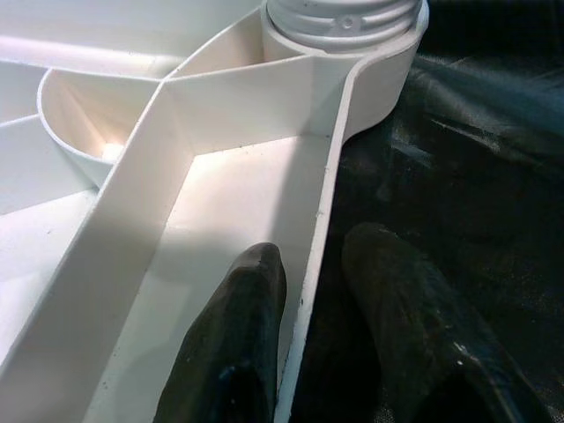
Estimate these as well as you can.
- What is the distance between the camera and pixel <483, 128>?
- Around 14.7 cm
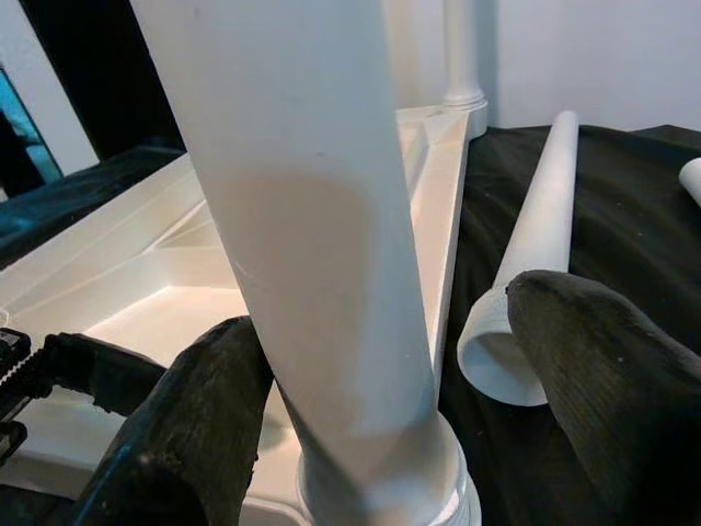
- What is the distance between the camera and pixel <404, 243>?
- Around 7.4 cm
